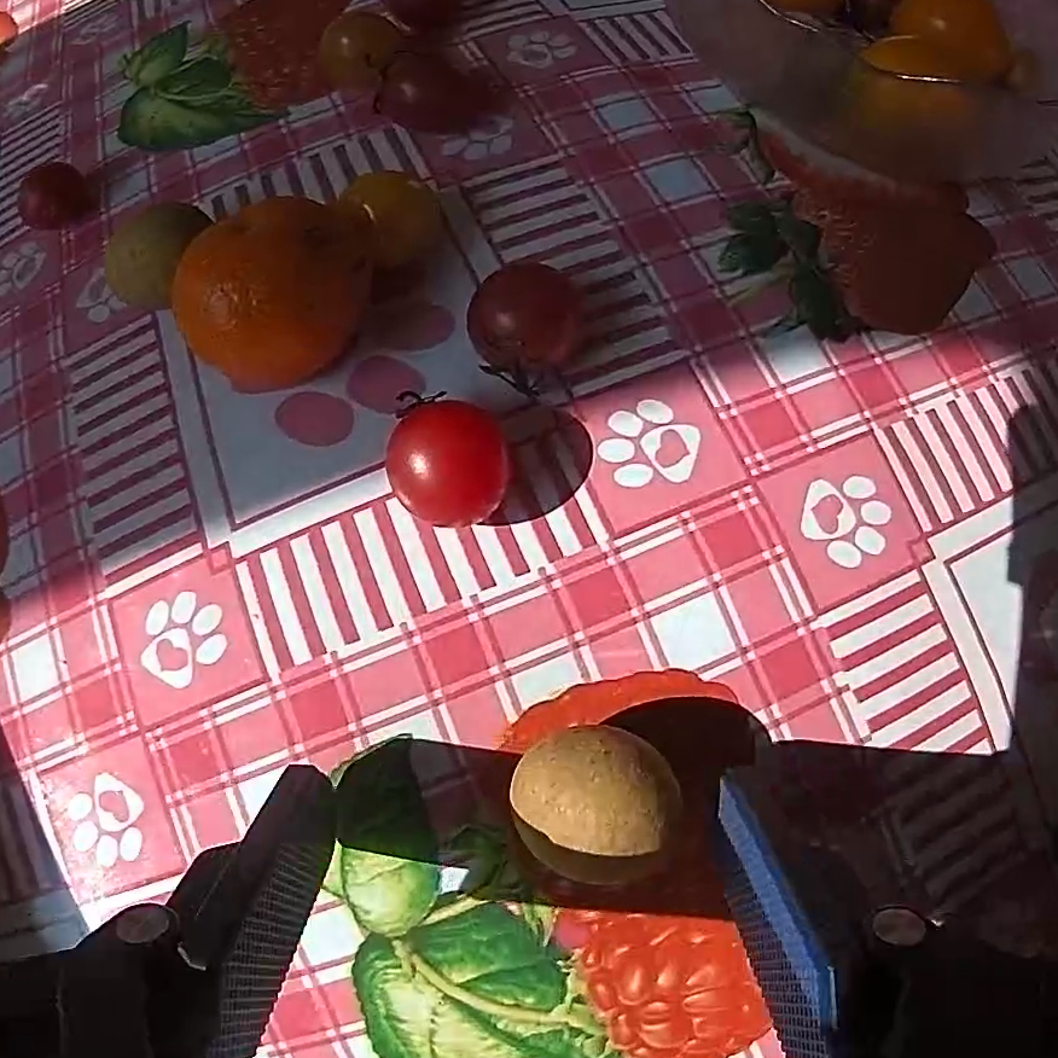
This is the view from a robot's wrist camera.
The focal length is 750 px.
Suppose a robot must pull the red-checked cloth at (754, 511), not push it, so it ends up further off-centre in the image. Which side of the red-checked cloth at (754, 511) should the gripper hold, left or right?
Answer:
right
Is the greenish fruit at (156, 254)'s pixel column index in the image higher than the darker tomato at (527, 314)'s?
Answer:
no
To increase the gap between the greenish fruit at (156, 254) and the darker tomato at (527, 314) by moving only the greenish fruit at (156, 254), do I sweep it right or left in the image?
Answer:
left
